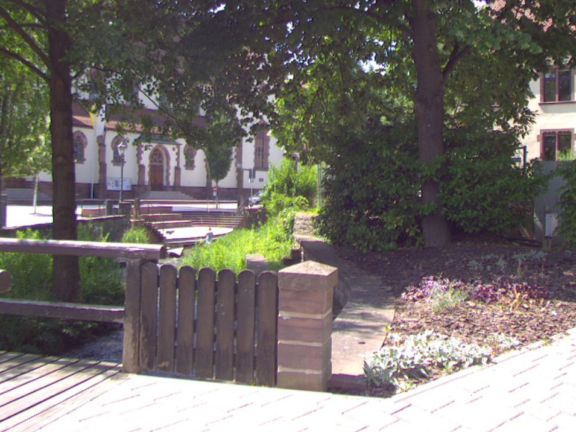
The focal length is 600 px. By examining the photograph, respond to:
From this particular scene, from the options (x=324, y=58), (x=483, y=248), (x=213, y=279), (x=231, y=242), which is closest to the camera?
(x=483, y=248)

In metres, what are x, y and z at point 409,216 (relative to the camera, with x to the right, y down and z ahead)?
(2.32, 0.00, 11.49)

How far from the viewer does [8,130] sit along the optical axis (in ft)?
75.3

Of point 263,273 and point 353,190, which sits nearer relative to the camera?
point 353,190

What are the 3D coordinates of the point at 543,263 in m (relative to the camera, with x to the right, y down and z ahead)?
(3.69, 0.66, 8.74)

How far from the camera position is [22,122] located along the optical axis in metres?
22.5

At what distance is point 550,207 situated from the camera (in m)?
11.1

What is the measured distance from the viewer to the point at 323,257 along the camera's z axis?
11.5 meters

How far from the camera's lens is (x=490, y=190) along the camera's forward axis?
1057 centimetres

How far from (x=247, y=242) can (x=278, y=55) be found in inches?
348

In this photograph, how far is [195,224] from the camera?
4234cm

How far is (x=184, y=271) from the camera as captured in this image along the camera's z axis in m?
18.3

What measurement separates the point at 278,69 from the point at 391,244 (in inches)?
204

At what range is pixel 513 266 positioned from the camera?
8689 millimetres

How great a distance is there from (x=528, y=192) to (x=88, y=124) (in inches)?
1968

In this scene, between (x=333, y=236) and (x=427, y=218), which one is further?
(x=333, y=236)

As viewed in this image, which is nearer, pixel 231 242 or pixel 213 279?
pixel 213 279

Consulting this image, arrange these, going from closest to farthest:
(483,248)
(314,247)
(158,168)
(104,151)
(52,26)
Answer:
(483,248)
(52,26)
(314,247)
(104,151)
(158,168)

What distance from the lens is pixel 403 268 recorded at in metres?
9.35

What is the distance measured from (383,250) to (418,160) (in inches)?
70.0

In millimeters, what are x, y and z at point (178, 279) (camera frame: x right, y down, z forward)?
(-3208, 1748, 17659)

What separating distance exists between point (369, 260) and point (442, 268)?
199cm

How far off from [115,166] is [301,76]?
1803 inches
